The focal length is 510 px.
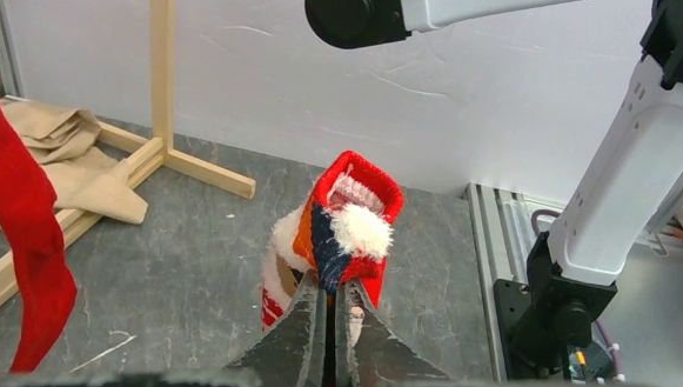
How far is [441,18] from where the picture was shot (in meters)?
0.338

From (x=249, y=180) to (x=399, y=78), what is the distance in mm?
251

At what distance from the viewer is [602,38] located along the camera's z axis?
0.663 meters

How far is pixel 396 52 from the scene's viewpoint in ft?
2.285

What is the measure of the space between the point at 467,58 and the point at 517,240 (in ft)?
0.866

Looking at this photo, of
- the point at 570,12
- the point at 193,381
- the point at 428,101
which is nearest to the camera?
the point at 193,381

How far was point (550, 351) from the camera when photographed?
523 mm

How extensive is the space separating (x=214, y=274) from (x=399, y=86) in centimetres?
36.6

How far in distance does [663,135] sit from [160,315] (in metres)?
0.474

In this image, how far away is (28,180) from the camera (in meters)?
0.217

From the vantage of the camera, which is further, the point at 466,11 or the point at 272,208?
the point at 272,208

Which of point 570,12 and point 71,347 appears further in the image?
point 570,12

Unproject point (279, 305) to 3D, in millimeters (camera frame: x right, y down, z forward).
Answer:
(-19, 34, 152)

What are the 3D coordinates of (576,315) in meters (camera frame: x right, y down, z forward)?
(0.220, 0.115, 0.469)

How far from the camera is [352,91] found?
73.6cm

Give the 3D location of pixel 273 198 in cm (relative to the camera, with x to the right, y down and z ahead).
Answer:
(-9.2, 0.7, 68.8)

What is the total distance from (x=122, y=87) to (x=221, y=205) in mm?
266

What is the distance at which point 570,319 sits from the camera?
18.61 inches

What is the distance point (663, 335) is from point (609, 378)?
135mm

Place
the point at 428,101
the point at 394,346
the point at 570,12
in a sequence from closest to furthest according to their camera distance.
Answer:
1. the point at 394,346
2. the point at 570,12
3. the point at 428,101

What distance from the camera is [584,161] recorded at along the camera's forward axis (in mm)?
775

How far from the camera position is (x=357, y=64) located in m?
0.711

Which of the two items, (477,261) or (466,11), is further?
(477,261)
